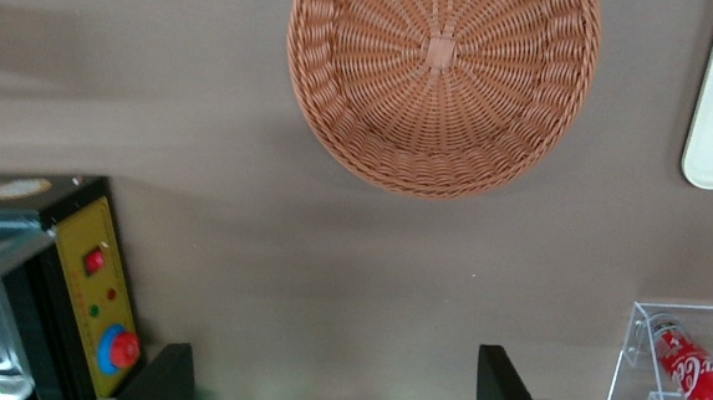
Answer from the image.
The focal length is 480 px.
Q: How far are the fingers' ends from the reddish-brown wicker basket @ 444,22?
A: Roughly 15.9 in.
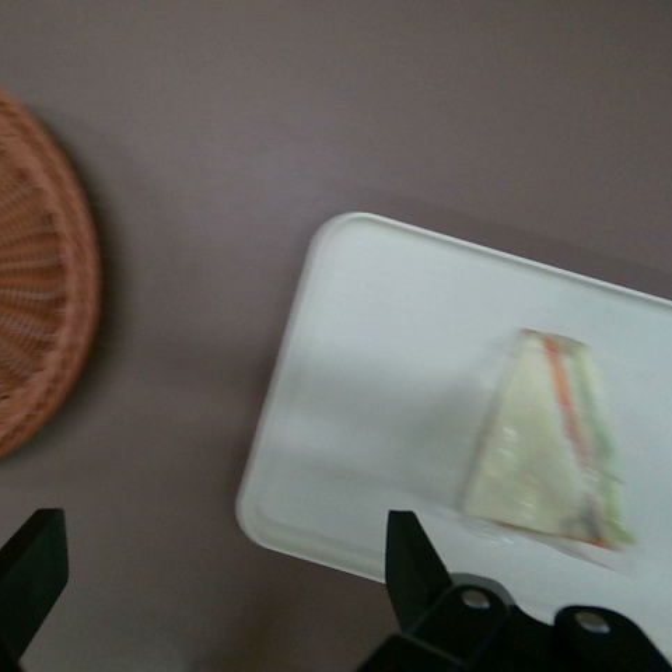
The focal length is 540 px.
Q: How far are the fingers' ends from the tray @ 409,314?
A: Roughly 10.7 in.
